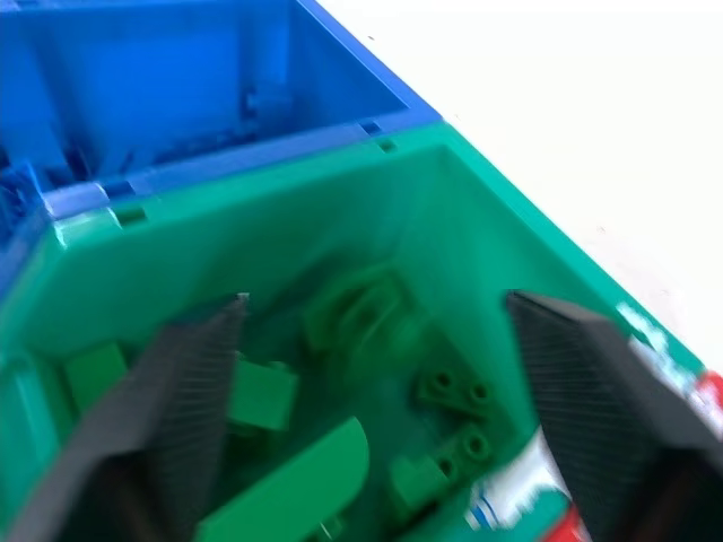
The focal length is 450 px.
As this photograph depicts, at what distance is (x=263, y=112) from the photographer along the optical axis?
0.869 feet

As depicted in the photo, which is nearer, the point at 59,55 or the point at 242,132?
the point at 59,55

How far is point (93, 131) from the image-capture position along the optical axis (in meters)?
0.218

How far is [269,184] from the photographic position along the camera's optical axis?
0.146 m

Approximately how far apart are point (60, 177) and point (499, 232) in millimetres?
194

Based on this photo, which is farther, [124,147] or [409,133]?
[124,147]

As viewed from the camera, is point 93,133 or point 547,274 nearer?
point 547,274

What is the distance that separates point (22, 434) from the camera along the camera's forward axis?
0.362 feet

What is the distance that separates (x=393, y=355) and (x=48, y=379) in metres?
0.122

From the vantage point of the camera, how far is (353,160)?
6.34 inches

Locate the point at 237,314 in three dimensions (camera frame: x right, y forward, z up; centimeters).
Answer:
(-2.4, 9.3, -0.9)

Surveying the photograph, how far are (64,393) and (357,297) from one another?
0.114 m

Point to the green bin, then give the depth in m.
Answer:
[475,226], 0.184 m

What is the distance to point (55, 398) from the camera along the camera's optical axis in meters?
0.120

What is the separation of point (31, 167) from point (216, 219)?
0.372 ft

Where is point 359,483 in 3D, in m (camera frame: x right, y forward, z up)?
(0.002, 0.143, -0.069)

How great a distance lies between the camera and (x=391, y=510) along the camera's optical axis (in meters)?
0.147

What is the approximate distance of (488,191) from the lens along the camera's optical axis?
0.174 m
